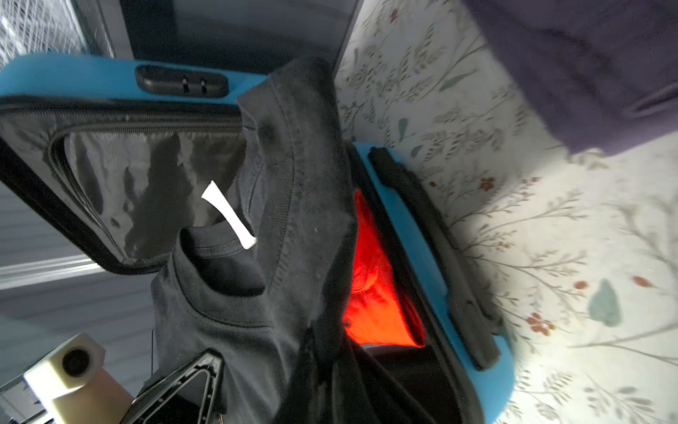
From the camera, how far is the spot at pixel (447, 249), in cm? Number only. 22.0
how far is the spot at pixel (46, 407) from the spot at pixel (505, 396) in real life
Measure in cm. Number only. 34.5
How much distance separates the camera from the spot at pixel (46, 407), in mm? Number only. 164
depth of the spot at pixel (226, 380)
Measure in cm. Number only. 19.6
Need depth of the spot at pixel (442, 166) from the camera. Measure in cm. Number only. 28.2
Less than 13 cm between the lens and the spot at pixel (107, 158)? Nope
